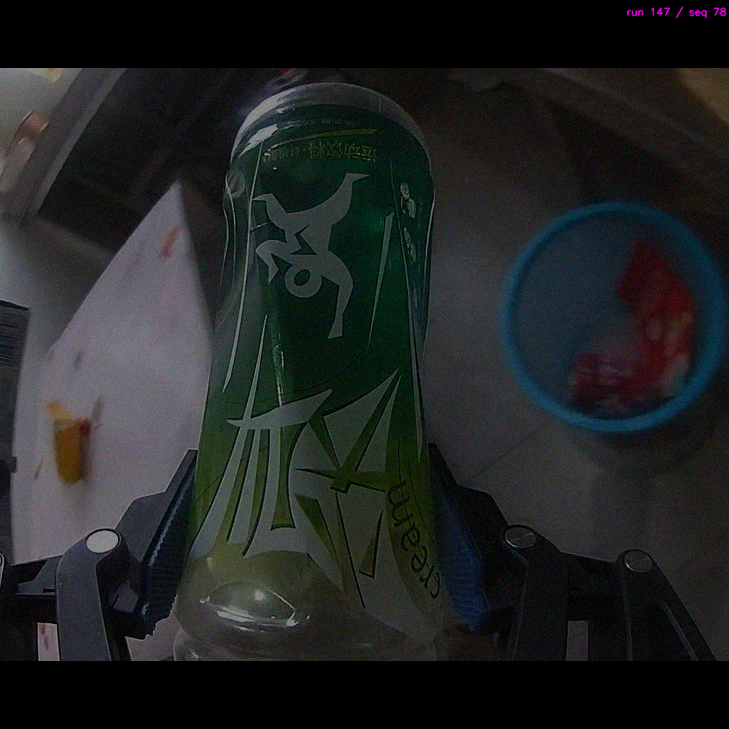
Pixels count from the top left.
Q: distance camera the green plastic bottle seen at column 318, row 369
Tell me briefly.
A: Approximately 3.7 in.
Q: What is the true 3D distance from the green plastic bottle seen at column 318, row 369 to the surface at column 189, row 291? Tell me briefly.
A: Best guess: 11.5 in.
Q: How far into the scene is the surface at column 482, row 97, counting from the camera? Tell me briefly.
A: I'd estimate 33.5 in.
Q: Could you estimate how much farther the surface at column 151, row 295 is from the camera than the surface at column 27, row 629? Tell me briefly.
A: About 13.9 in.
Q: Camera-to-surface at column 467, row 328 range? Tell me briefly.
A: About 27.9 in from the camera.
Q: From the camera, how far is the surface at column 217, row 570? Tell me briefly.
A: Somewhere near 3.2 in.
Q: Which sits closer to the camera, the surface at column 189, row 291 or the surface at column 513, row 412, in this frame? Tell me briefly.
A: Going with the surface at column 189, row 291.
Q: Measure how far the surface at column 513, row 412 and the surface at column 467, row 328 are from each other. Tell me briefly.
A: Around 6.8 in, point to point.
